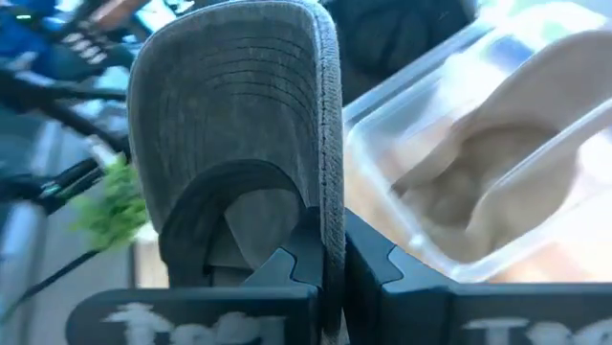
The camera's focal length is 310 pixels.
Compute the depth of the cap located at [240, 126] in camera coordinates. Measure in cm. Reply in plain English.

The z-distance from the camera to the cap located at [240, 126] is 16.6 centimeters.

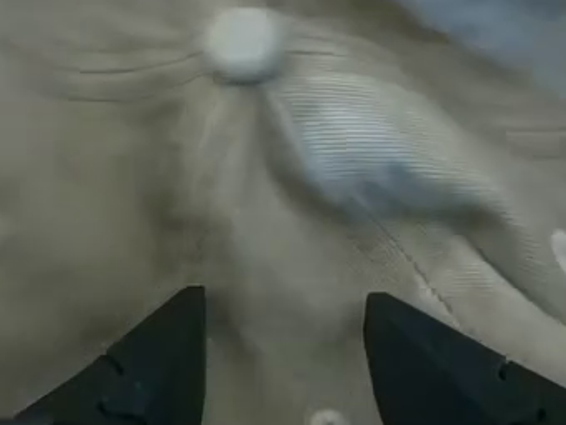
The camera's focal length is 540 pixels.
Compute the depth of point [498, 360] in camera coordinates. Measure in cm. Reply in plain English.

The z-distance from the camera to point [498, 360] is 7.9 centimeters.

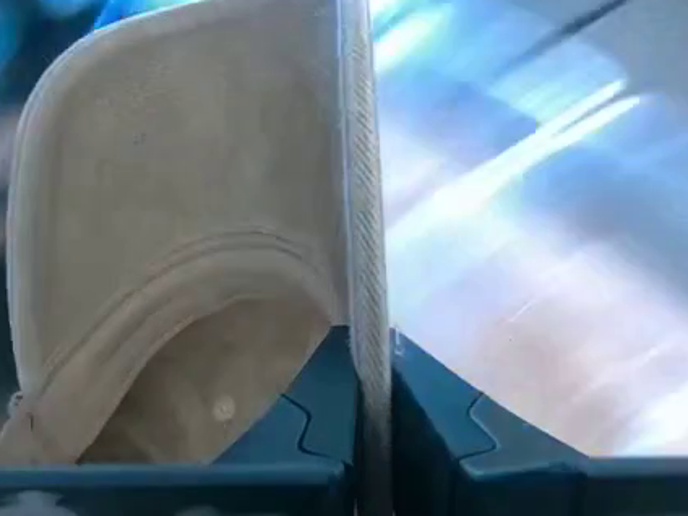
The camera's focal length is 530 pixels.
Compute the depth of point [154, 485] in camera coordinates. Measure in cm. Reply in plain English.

The z-distance from the camera to point [154, 485] is 3.4 centimeters.

